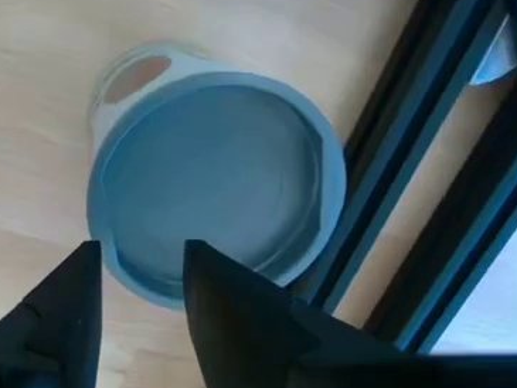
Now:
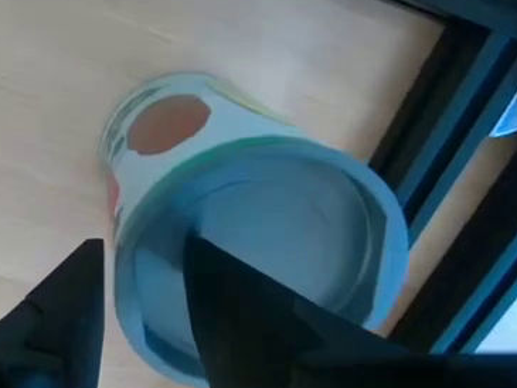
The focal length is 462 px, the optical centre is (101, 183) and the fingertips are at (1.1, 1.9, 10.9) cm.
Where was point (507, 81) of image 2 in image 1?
[483, 30]
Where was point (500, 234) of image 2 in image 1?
[487, 181]
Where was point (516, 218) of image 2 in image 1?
[501, 164]
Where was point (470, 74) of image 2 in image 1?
[449, 25]
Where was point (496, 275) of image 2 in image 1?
[483, 223]
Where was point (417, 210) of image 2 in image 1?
[404, 158]
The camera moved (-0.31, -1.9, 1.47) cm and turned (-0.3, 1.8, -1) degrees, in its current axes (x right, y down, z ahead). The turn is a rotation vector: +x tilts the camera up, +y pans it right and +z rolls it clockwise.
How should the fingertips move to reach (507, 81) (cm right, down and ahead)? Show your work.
Same point in image 1: (483, 30)
Lens distortion: small
Corrected for the turn = (483, 30) rotated by (0.3, -1.8, 1) degrees = (462, 38)
Parallax in x = 462 − 507 = -45 px
Pixels from centre = 462 − 101 = 361 px
Depth = (focal length × move right − pixels from centre × move ahead) ÷ parallax = (462 × (-0.31) − 361 × 1.47) ÷ (-45) = (-143.22 − 530.67) ÷ (-45) = -673.89 ÷ (-45) = 15.0 cm
Right of the camera ≈ 13.4 cm
Down from the camera ≈ -3.4 cm
From the fingertips = (right, down, depth) − fingertips = (13.4, -3.4, 15.0) − (1.1, 1.9, 10.9) = (12.3, -5.3, 4.1) cm
Between the fingers? no
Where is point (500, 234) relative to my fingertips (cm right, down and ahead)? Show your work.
Same point in image 1: (487, 181)
Lens distortion: small
Corrected for the turn = (487, 181) rotated by (0.3, -1.8, 1) degrees = (463, 185)
Parallax in y = 185 − 234 = -49 px
Pixels from centre = 185 − 183 = 2 px
Depth = (focal length × move down − pixels from centre × move ahead) ÷ parallax = (462 × (-1.9) − 2 × 1.47) ÷ (-49) = (-877.8 − 2.94) ÷ (-49) = -880.74 ÷ (-49) = 18.0 cm
Right of the camera ≈ 15.8 cm
Down from the camera ≈ 2.0 cm
From the fingertips = (right, down, depth) − fingertips = (15.8, 2.0, 18.0) − (1.1, 1.9, 10.9) = (14.7, 0.1, 7.1) cm
Between the fingers? no
